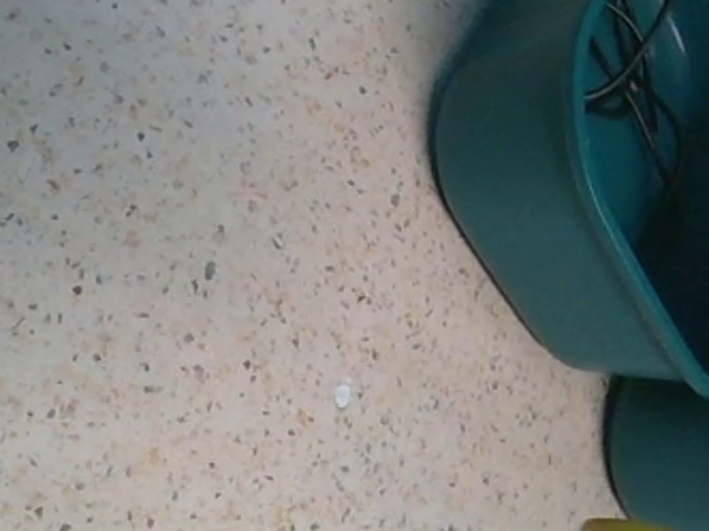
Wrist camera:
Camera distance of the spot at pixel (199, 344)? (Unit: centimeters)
22.5 cm
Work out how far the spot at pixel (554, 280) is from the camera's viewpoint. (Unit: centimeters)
29.5 cm
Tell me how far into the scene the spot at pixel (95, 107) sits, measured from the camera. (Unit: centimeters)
20.7 cm
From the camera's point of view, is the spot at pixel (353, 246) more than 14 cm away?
yep
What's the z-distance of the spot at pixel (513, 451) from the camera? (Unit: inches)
13.0 in
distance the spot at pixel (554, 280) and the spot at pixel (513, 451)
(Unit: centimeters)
7.5 cm
